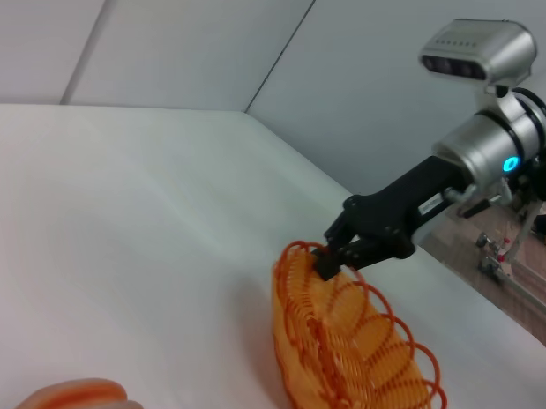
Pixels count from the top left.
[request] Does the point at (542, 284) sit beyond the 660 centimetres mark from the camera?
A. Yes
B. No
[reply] B.
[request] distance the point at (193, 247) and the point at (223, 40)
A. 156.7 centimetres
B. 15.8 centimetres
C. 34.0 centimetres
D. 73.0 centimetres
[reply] C.
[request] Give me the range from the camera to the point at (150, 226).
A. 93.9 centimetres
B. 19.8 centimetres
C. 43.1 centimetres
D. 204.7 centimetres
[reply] C.
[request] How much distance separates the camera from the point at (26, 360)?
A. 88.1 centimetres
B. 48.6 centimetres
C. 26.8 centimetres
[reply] C.
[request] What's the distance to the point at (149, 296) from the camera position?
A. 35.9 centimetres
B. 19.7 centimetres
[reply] A.
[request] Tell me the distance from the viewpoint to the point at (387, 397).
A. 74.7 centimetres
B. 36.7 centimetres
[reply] B.
